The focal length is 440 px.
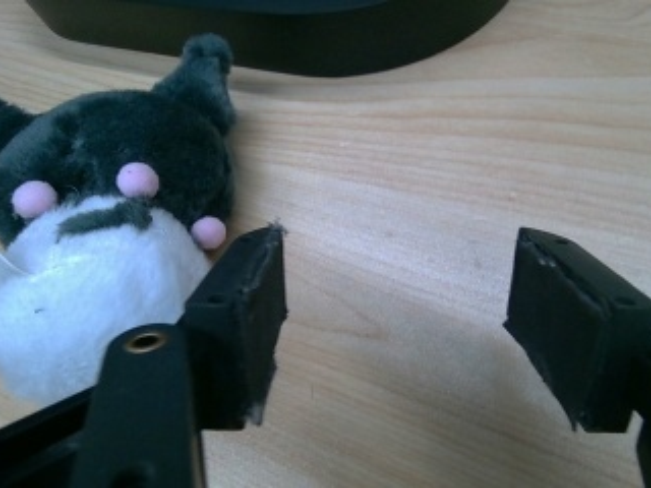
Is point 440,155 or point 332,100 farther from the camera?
point 332,100

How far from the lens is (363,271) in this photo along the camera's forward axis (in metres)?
0.138

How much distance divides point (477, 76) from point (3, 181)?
0.160m

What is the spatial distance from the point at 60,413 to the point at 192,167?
84 mm

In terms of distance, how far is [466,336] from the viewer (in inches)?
4.71

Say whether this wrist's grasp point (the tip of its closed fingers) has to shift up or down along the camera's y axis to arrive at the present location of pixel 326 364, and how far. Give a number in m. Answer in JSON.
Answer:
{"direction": "down", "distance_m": 0.028}

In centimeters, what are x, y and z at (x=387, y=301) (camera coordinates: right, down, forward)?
(1.9, 1.7, 13.1)

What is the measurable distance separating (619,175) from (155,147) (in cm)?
14.1

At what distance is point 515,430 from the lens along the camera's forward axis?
10.5 cm

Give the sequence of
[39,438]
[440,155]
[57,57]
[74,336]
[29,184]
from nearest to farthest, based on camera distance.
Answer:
[39,438] → [74,336] → [29,184] → [440,155] → [57,57]

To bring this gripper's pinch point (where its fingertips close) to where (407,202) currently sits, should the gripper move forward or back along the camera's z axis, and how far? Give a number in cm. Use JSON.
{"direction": "forward", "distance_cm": 3.5}

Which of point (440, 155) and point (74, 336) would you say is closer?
point (74, 336)

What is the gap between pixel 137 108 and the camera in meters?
0.138

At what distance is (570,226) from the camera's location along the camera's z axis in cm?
12.7

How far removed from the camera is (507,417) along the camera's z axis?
107mm

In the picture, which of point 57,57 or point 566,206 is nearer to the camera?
point 566,206

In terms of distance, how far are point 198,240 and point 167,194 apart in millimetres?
16

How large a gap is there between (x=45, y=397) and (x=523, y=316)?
4.06 inches

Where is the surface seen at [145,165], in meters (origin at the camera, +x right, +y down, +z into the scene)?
(-0.048, -0.021, 0.123)

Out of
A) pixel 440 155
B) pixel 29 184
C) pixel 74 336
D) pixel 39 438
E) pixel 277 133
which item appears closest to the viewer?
pixel 39 438

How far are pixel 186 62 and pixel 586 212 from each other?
0.481 feet

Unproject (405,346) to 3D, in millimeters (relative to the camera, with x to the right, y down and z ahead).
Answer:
(23, 29, 123)

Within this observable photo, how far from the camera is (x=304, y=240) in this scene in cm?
15.0

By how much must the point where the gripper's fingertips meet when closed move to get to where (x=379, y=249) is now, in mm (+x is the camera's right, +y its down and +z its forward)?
(-1, -5, 29)

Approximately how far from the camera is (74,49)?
25.1cm

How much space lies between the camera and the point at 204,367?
7.2 centimetres

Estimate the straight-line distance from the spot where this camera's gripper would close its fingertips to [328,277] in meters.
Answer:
0.034
